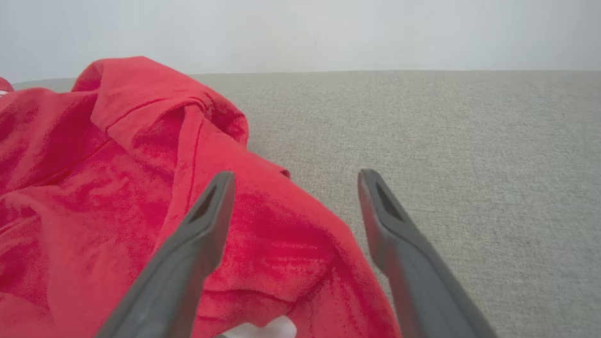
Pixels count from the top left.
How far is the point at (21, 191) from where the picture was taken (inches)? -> 7.8 in
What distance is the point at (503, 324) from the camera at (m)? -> 0.135 m
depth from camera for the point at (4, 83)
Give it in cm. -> 39.7 cm
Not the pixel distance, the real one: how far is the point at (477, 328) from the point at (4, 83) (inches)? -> 22.0 in
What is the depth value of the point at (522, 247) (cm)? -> 16.1 cm
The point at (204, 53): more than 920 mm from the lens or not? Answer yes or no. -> no
